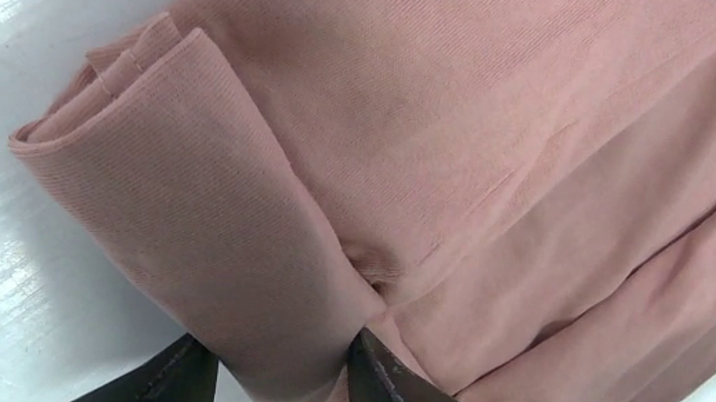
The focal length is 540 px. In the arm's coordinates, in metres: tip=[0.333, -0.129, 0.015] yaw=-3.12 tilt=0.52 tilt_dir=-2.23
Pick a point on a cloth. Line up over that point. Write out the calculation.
Cloth: at (463, 147)
Where the gripper would land: (279, 335)
Gap right in the picture ≈ 0.049 m
Gap up in the picture ≈ 0.049 m
Picture right, in the arm's axes = (cos(yaw), sin(yaw)) = (cos(-3.12), sin(-3.12)) = (-1.000, -0.022)
Picture up, in the arm's axes = (-sin(yaw), cos(yaw)) = (0.022, -1.000)
Move = gap right × picture right + gap up × picture up = 0.049 × (-1.000, -0.022) + 0.049 × (0.022, -1.000) = (-0.048, -0.050) m
Target = tip + move = (0.333, -0.129) + (-0.048, -0.050) = (0.285, -0.179) m
Length of the move = √((-0.048)² + (-0.050)²) = 0.069 m
Lined up before the move (within 0.02 m)? 0.069 ≥ 0.02, so no
